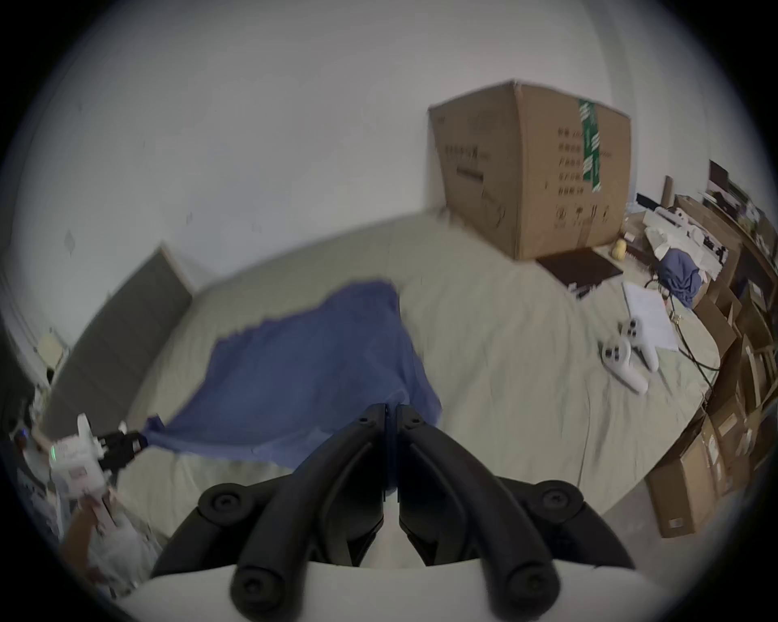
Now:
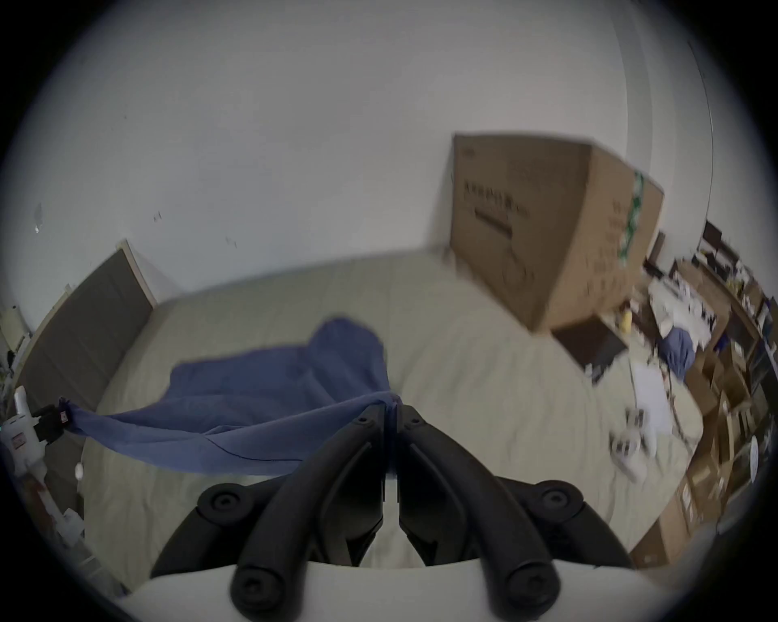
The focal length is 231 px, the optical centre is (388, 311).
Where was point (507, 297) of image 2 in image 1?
[489, 233]
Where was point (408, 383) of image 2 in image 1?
[402, 295]
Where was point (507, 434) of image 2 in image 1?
[485, 324]
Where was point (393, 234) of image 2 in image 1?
[394, 202]
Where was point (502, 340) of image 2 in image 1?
[485, 264]
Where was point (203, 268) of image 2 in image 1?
[236, 251]
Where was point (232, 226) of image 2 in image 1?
[259, 212]
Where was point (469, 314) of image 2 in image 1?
[457, 250]
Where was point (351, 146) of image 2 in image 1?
[347, 135]
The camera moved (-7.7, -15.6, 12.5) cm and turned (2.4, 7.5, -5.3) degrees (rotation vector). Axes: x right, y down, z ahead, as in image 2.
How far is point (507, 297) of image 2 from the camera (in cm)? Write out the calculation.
Same point in image 1: (489, 233)
Lens distortion: too large to triangulate
Estimated depth ≈ 59.2 cm
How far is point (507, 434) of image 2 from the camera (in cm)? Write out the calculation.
Same point in image 1: (485, 324)
Lens distortion: too large to triangulate
Estimated depth ≈ 33.5 cm
